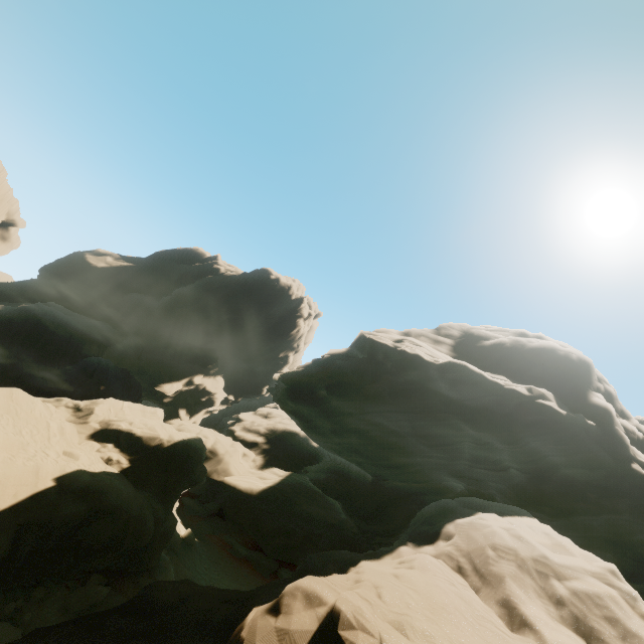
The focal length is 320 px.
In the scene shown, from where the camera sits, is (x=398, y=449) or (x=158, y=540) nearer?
(x=158, y=540)

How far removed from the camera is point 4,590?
39.6ft

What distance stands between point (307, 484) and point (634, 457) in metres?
25.9

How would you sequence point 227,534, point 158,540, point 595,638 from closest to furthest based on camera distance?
point 595,638
point 158,540
point 227,534

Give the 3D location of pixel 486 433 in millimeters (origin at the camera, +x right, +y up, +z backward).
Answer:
(9452, -6388, -18500)

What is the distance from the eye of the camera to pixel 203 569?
2264 centimetres

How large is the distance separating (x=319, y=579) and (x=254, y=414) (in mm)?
43374

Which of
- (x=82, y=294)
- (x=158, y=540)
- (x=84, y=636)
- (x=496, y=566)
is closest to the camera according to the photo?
(x=84, y=636)

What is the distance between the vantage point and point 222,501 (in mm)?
32188

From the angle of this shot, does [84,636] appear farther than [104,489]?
No

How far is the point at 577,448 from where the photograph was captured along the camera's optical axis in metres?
18.6

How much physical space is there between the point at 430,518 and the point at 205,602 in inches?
286

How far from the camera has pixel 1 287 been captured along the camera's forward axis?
44.8m

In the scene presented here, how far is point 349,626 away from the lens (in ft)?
16.8

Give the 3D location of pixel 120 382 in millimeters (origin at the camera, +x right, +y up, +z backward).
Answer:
(-22458, -6777, -35844)

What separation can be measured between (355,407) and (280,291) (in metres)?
35.2

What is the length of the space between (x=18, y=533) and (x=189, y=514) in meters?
21.1

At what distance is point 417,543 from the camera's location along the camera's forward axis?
9219 mm

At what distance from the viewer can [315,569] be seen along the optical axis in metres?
8.00

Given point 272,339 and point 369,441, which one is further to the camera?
point 272,339

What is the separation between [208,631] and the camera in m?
6.20

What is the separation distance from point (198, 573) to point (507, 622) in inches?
864

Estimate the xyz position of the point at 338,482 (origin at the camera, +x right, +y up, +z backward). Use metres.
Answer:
(1.36, -13.15, -26.38)
